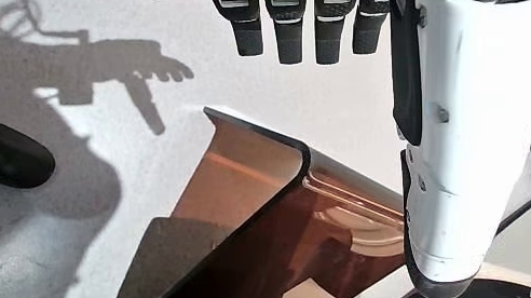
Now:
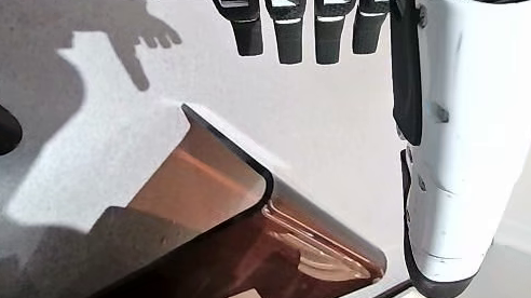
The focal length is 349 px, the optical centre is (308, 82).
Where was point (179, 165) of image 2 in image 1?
[213, 168]
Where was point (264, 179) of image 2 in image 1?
[300, 151]
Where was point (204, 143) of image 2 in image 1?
[233, 142]
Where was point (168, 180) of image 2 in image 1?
[206, 184]
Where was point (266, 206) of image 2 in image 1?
[306, 178]
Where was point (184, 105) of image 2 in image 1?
[205, 108]
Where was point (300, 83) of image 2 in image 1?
[316, 68]
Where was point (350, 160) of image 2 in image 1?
[381, 136]
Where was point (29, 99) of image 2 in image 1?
[55, 126]
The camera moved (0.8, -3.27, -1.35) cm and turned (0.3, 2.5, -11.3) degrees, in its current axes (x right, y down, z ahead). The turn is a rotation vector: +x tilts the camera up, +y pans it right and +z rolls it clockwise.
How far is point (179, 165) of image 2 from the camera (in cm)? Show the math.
In image 1: (213, 168)
Lens distortion: small
Without the rotation = (213, 168) rotated by (-0.3, -2.5, 11.3) degrees = (181, 149)
Parallax in y = 149 − 165 = -16 px
Pixels from centre = 149 − 82 = 67 px
Depth = (focal length × move down − pixels from centre × move ahead) / parallax = (349 × (-3.27) − 67 × (-1.35)) / (-16) = (-1141.23 − (-90.45)) / (-16) = -1050.78 / (-16) = 65.7 cm
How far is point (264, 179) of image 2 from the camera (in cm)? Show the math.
In image 1: (300, 151)
Lens distortion: small
Without the rotation = (300, 151) rotated by (-0.3, -2.5, 11.3) degrees = (271, 149)
Parallax in y = 149 − 179 = -30 px
Pixels from centre = 149 − 82 = 67 px
Depth = (focal length × move down − pixels from centre × move ahead) / parallax = (349 × (-3.27) − 67 × (-1.35)) / (-30) = (-1141.23 − (-90.45)) / (-30) = -1050.78 / (-30) = 35.0 cm
